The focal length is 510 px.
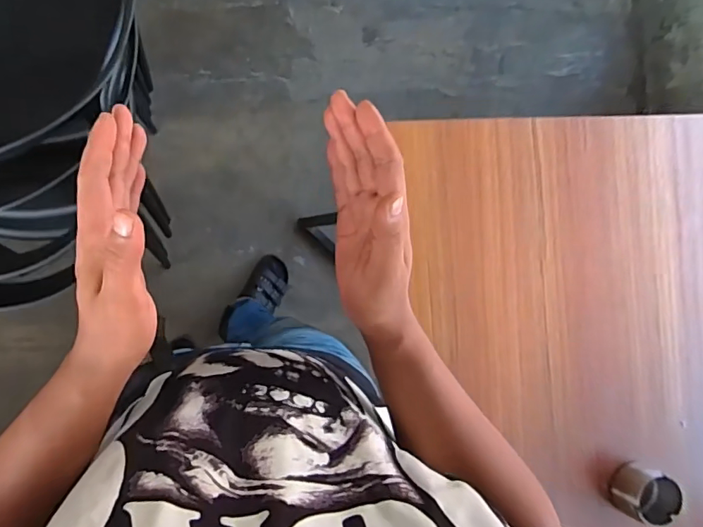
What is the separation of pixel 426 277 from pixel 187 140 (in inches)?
35.73

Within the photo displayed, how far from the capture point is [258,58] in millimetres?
1463

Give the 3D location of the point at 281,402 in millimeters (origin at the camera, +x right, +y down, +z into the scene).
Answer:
(-49, 95, 339)

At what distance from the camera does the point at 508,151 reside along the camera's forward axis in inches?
32.00

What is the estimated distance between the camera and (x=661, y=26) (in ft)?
5.922

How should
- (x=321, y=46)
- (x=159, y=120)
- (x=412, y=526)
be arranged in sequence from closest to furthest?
(x=412, y=526) < (x=159, y=120) < (x=321, y=46)

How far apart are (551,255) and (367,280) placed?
565mm

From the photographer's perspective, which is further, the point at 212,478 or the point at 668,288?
the point at 668,288

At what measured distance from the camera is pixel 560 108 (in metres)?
1.797

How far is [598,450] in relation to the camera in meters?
0.847

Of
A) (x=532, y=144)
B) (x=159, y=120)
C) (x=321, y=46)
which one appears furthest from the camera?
(x=321, y=46)

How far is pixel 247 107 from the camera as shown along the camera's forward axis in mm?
1450

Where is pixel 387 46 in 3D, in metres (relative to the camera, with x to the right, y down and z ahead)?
(0.099, -0.653, 1.564)

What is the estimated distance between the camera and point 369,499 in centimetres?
26.5

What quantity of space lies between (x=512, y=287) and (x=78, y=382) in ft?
2.144

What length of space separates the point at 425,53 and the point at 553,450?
1.227 meters

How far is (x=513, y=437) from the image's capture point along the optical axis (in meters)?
0.805

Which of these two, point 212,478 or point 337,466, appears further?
point 337,466

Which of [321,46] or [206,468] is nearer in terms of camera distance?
[206,468]

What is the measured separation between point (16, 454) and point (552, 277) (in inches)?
29.61

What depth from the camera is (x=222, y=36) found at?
4.715 feet

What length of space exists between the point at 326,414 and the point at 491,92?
1553 mm

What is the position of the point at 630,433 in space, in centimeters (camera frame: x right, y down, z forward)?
(44.1, 27.4, 86.1)
